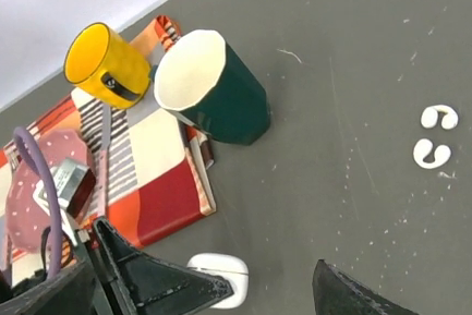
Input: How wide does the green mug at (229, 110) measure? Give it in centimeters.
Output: About 8 cm
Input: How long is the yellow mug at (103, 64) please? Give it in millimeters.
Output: About 116 mm
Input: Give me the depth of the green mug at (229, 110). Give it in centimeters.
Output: About 40 cm
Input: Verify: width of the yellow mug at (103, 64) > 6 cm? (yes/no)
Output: Yes
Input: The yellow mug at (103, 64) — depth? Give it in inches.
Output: About 21 in
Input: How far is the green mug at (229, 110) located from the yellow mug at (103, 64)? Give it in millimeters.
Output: About 213 mm
